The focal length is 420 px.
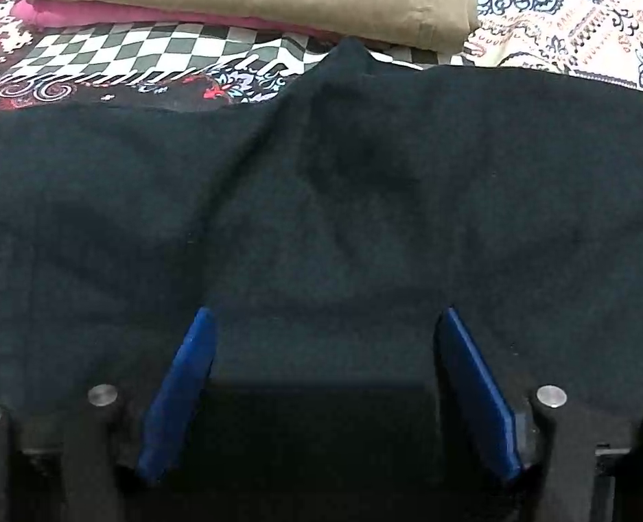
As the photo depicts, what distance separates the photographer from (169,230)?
0.359 ft

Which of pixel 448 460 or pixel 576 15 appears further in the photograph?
pixel 576 15

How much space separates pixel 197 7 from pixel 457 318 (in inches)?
7.26

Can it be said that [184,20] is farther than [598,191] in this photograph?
Yes

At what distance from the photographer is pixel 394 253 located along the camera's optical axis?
0.113 meters

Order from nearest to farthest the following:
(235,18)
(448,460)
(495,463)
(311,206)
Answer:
(495,463) < (448,460) < (311,206) < (235,18)

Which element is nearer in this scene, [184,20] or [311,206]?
[311,206]

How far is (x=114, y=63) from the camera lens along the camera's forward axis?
0.182 metres

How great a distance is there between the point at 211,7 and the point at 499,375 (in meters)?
0.197

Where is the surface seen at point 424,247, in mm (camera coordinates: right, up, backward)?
(28, 3, -112)

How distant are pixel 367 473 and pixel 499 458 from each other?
0.038 meters

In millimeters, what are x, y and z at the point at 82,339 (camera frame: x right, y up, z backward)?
(-62, -22, -97)

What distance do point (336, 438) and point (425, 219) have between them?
0.063 meters

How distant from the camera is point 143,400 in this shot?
0.075 meters

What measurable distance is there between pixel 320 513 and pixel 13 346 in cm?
8.9

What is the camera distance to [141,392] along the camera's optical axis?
0.077m

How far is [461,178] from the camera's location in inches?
4.55

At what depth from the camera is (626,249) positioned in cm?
10.3

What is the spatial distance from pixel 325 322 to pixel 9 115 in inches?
4.67

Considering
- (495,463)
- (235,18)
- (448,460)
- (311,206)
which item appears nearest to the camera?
(495,463)

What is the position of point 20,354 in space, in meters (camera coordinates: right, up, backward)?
(-0.079, -0.028, -0.090)

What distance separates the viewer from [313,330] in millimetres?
108

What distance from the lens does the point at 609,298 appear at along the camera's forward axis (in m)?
0.100
